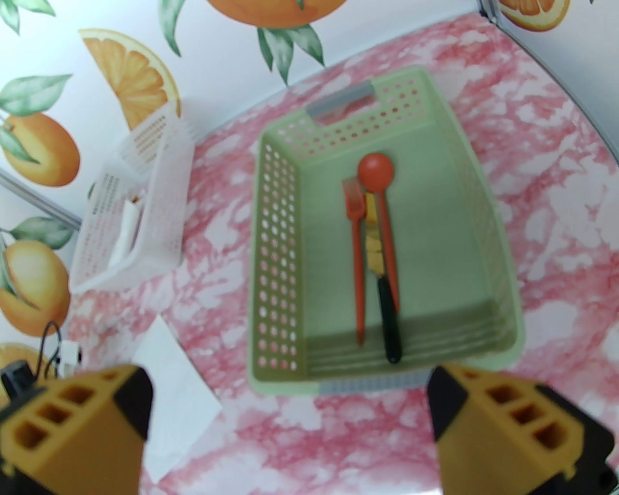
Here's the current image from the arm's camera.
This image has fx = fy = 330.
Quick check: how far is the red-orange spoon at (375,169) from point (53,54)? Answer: about 0.625m
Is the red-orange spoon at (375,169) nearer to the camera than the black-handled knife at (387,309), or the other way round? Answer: the black-handled knife
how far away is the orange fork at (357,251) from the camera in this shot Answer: about 0.321m
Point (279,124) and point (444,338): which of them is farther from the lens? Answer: point (279,124)
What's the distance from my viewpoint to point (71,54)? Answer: about 0.421m
